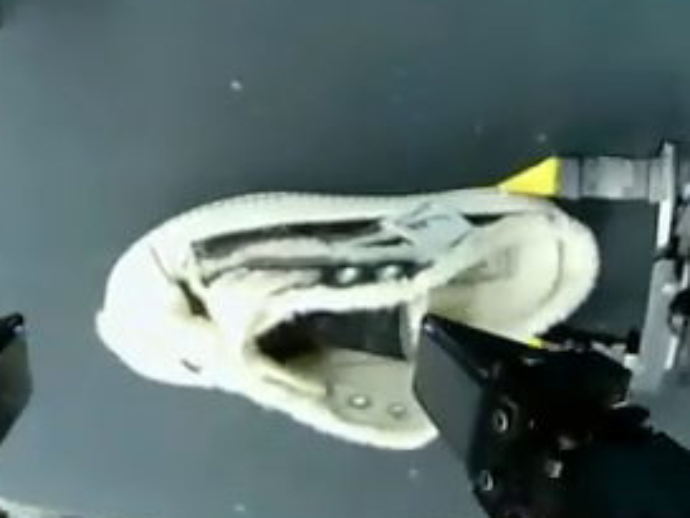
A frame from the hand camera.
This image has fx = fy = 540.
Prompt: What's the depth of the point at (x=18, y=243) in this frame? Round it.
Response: I'd estimate 30 centimeters.

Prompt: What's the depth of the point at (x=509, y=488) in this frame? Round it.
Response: I'd estimate 8 centimeters.

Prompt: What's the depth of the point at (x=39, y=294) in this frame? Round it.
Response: I'd estimate 31 centimeters.

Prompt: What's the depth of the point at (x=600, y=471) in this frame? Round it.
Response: I'd estimate 7 centimeters.

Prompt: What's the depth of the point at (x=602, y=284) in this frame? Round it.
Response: I'd estimate 32 centimeters.

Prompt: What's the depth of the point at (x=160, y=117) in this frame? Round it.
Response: I'd estimate 28 centimeters.

